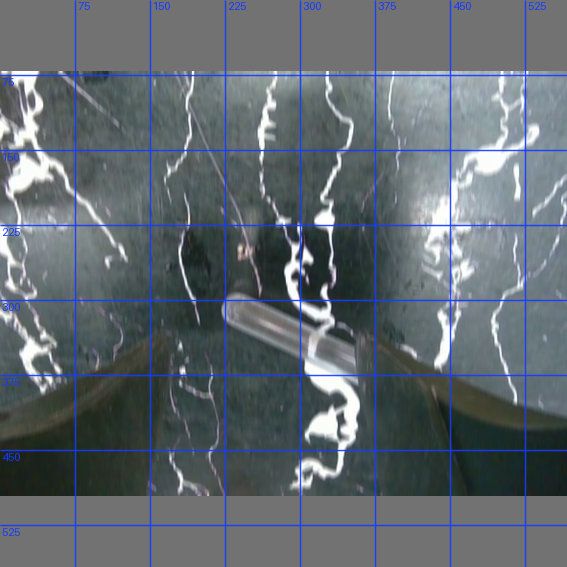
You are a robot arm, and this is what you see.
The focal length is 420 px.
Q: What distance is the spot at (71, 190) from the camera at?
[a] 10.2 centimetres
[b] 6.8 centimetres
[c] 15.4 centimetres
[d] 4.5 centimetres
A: c
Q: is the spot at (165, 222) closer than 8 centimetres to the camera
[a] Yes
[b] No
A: b
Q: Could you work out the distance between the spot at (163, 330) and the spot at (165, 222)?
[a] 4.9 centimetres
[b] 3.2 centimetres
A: a
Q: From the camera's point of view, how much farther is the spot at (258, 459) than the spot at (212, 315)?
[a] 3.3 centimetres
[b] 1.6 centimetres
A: a
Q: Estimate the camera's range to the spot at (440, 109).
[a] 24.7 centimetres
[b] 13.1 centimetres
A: b
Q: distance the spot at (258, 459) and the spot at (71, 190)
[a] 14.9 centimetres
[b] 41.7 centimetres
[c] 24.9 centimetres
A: a
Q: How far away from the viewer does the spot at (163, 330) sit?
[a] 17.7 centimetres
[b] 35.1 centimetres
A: a
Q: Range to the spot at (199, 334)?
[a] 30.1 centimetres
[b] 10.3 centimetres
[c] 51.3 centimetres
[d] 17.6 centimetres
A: d
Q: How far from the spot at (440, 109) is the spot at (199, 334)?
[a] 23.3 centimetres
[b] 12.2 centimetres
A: b
